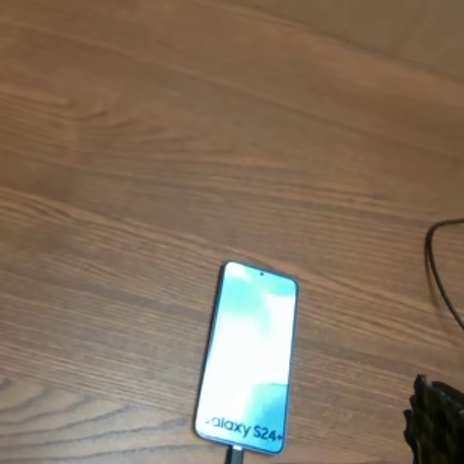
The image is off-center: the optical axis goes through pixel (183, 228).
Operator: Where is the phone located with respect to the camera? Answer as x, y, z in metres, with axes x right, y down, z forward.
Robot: 0.054, 0.127, 0.411
